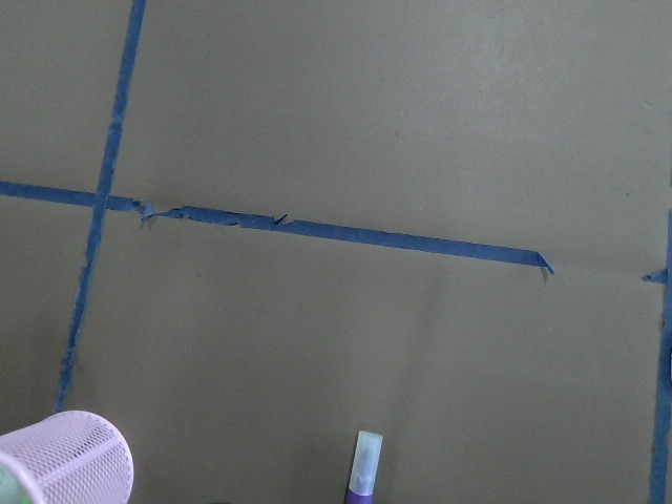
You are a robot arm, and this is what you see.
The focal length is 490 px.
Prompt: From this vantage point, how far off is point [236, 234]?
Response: 13.4 in

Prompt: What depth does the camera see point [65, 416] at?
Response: 12.4 in

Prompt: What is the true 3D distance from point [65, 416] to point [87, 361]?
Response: 1.5 in

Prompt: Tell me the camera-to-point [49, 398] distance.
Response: 13.0 in

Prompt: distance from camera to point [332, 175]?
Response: 13.4 in

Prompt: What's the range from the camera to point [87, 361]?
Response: 13.1 in

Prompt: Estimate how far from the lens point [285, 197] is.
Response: 13.4 in

